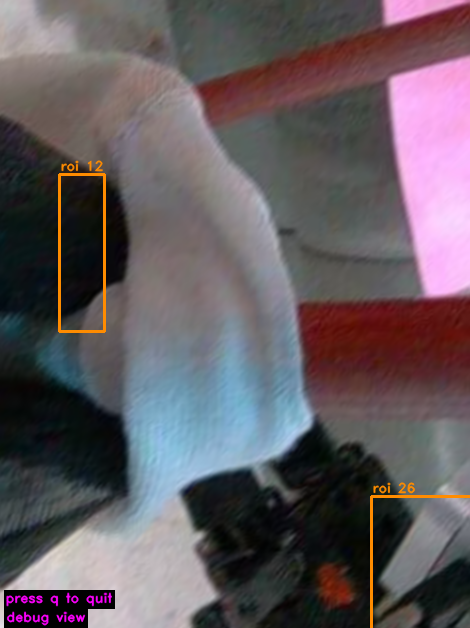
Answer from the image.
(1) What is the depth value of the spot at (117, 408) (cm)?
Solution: 7.0 centimeters
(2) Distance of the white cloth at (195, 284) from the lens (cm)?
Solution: 6.9 centimeters
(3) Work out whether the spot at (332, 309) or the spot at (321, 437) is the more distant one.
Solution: the spot at (321, 437)
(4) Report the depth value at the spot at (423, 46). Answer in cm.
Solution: 15.4 centimeters
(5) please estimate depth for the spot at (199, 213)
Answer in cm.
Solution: 7.3 centimeters
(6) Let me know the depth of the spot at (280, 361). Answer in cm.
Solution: 6.8 centimeters
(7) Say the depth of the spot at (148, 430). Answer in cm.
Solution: 6.8 centimeters
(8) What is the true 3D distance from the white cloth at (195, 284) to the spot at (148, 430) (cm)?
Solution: 1.3 centimeters
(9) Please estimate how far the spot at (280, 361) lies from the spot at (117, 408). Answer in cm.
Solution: 1.5 centimeters
